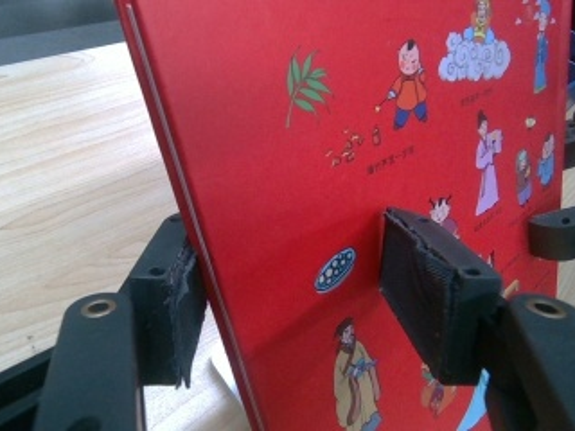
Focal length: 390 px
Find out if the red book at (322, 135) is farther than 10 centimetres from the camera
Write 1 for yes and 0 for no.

0

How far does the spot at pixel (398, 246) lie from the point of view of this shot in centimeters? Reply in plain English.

About 9.2 centimetres from the camera.

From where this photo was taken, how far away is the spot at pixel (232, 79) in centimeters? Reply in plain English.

Somewhere near 7.0 centimetres.

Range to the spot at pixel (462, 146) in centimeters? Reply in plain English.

Maybe 12.5 centimetres.

